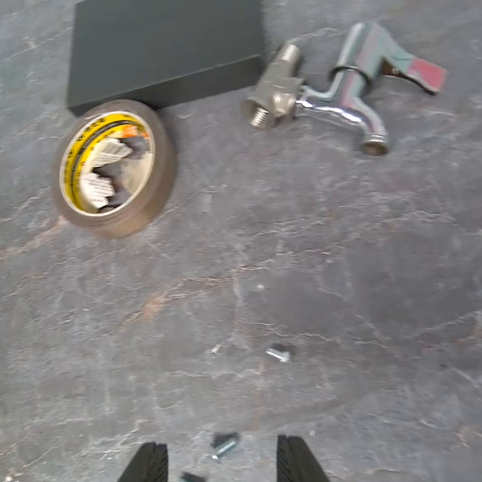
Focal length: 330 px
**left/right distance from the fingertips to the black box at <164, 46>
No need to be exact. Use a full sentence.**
Relative to the jaws, the side-to-side position of the black box at <164, 46> is 47 millimeters left.

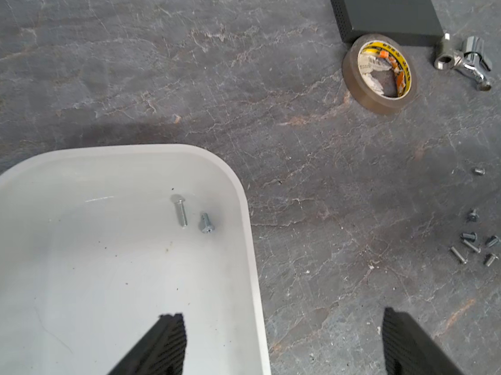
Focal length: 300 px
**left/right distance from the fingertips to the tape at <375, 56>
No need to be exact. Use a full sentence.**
Relative to the jaws, the side-to-side position of the tape at <375, 56> is 126 millimeters right.

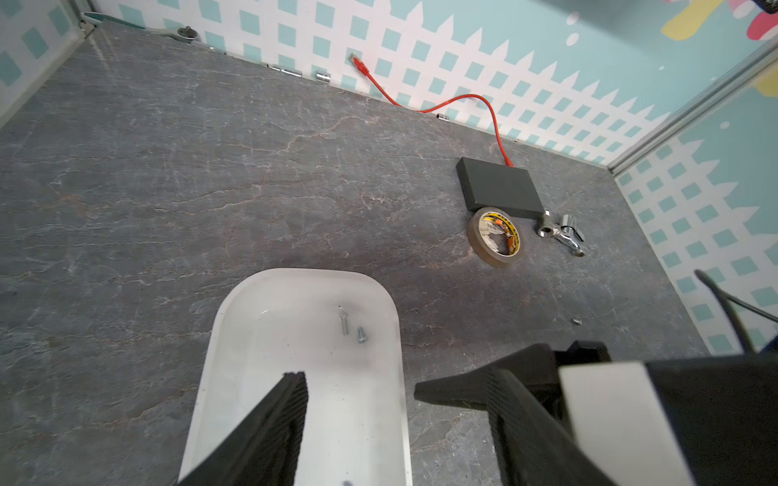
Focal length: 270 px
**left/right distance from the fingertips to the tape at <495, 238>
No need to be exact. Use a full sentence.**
Relative to the jaws, the side-to-side position of the tape at <495, 238> is 176 millimeters right.

